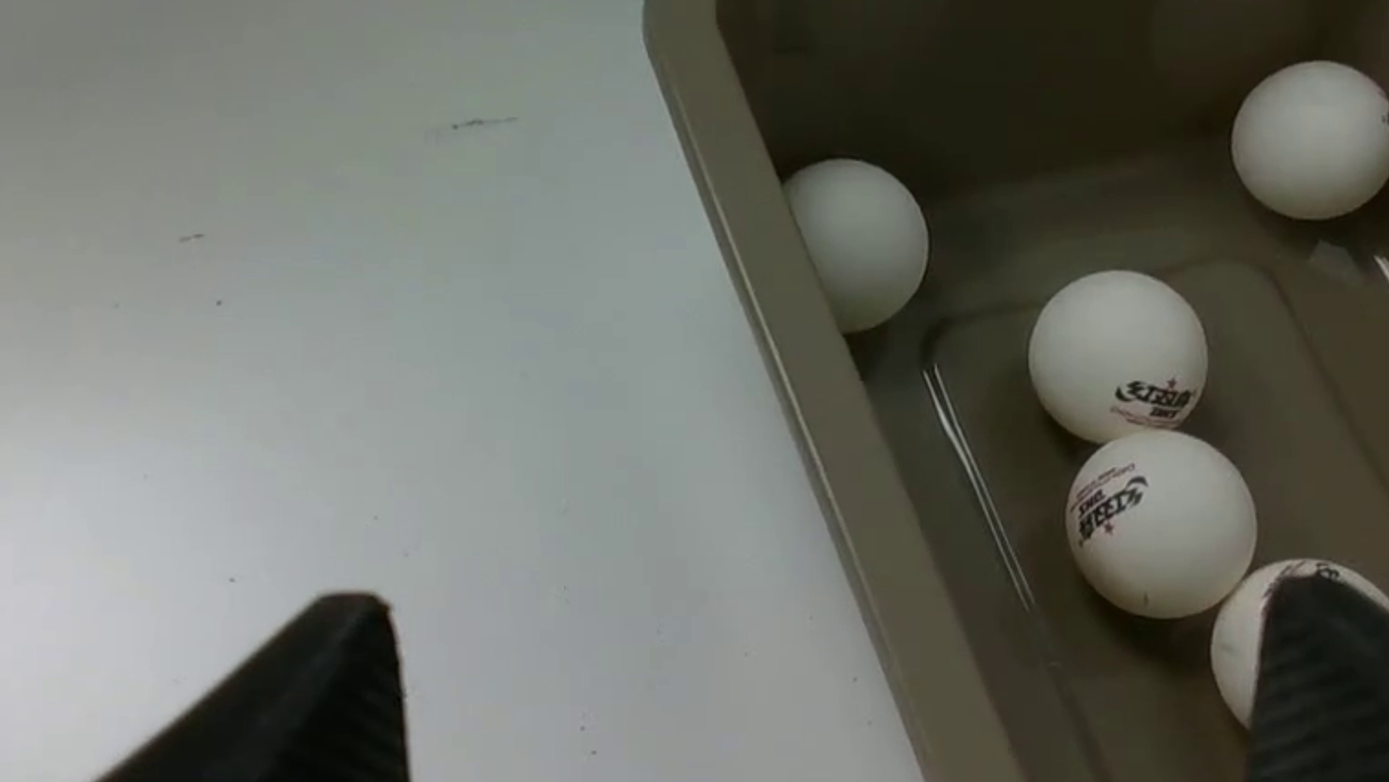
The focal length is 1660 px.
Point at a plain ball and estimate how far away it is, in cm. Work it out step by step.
Location: (855, 209)
Endpoints: (835, 159), (896, 310)
Span in pixels = √((896 − 835)² + (310 − 159)²) = 163 px
Physical span ≈ 3.8 cm
Distance = focal length × physical span / span in pixels = 1660 × 3.8 / 163 = 38.7 cm
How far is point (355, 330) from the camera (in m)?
0.374
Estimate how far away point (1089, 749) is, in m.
0.355
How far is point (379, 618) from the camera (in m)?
0.113
